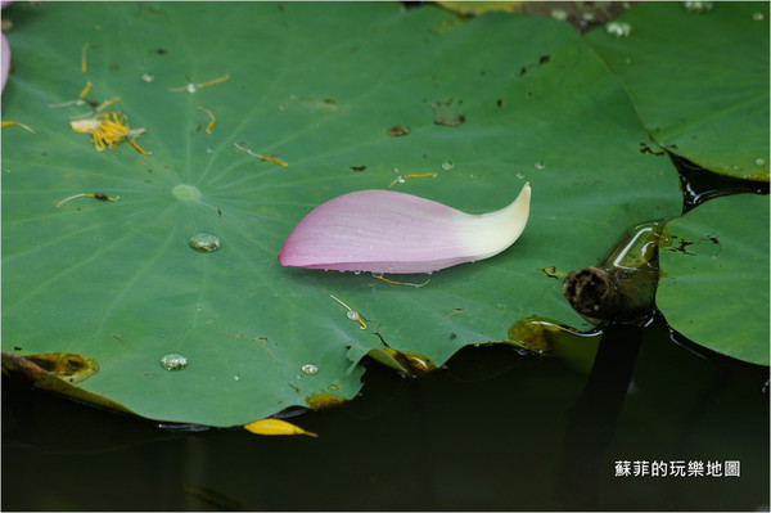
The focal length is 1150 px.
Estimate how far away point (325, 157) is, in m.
0.565
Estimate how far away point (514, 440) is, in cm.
47.4
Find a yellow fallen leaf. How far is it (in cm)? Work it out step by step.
Position in the image: (276, 428)
Opposite edges: (244, 426), (318, 435)
Span in pixels = √((318 − 244)² + (435 − 426)²) = 75 px
Physical span ≈ 3.0 cm
Distance from the camera = focal length × physical span ÷ span in pixels = 1150 × 3.0 ÷ 75 = 46.0 cm
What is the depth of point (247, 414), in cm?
45.0
